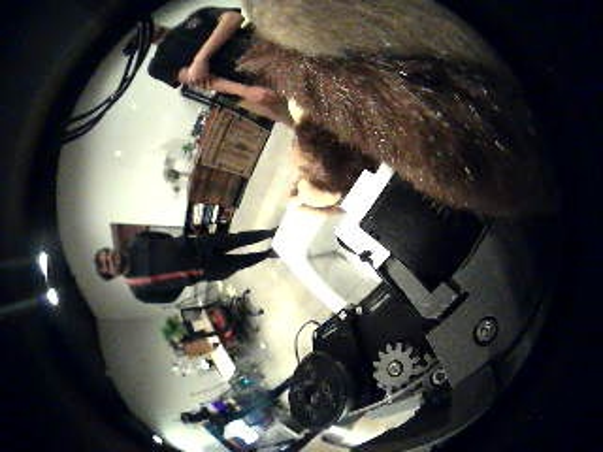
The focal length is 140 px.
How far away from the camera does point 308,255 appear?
0.966ft

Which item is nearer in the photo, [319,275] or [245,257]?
[319,275]

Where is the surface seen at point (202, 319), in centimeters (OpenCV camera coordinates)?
(-158.9, 161.7, 178.2)

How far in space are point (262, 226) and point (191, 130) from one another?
1734mm

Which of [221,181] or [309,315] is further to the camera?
[221,181]

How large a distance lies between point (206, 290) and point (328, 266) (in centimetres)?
374.8

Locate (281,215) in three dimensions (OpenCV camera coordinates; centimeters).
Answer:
(-19.4, -8.3, 170.1)

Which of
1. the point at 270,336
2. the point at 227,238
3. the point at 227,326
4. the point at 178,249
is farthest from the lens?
the point at 270,336

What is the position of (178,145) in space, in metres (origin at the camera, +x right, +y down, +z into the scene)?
(-1.650, -1.058, 1.419)

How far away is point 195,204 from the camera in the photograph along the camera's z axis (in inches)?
76.53

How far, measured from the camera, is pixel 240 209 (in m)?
2.332

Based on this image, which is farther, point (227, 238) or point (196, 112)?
point (196, 112)

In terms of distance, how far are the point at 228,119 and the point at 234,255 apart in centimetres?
171.8

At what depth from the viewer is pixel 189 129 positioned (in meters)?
1.411

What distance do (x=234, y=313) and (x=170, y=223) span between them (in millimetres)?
1847

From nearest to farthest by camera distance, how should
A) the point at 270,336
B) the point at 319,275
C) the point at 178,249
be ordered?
the point at 319,275
the point at 178,249
the point at 270,336

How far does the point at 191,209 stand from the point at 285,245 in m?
2.203

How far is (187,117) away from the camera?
131.3 centimetres

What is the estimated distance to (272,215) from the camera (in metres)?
1.807

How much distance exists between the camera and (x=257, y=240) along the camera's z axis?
139.8 cm

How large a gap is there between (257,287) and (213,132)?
2.191 meters

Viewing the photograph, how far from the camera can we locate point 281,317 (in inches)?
61.92

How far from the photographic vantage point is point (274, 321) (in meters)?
1.653
